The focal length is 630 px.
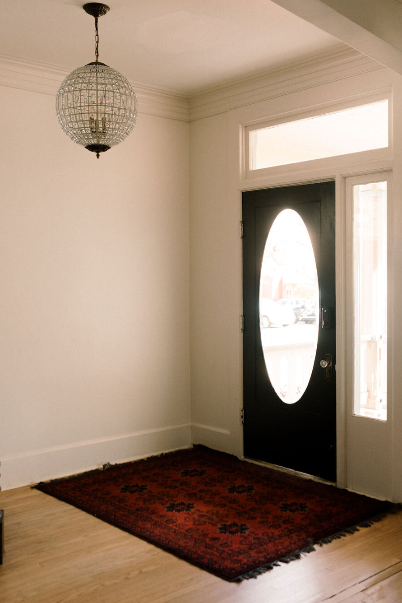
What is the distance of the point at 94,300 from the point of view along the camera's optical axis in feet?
15.8

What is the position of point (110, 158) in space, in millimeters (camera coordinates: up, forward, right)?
(1104, 4869, -701)

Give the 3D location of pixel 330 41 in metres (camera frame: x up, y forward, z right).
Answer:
(1.67, 4.01, 0.83)

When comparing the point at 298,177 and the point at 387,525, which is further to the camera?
the point at 298,177

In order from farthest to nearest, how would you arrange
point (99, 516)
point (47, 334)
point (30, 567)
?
point (47, 334)
point (99, 516)
point (30, 567)

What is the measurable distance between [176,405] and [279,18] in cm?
312

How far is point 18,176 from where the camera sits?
439 cm

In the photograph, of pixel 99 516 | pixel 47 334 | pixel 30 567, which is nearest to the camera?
pixel 30 567

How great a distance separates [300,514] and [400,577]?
850 millimetres

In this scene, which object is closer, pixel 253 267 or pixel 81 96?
pixel 81 96

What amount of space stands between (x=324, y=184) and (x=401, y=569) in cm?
245

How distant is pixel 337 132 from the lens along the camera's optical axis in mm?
4292

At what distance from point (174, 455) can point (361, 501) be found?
1671 mm

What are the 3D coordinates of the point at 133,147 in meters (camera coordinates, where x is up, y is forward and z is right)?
(1.23, 5.02, -0.54)

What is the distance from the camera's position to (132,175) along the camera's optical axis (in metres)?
5.02

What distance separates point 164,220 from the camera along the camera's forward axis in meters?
5.24

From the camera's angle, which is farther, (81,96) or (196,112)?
(196,112)

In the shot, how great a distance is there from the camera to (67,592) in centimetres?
294

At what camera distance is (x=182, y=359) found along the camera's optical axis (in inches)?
212

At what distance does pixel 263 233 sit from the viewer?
4.81 metres

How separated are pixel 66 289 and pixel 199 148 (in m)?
1.68

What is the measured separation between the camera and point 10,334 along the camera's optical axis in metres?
4.37

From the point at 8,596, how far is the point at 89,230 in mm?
2633
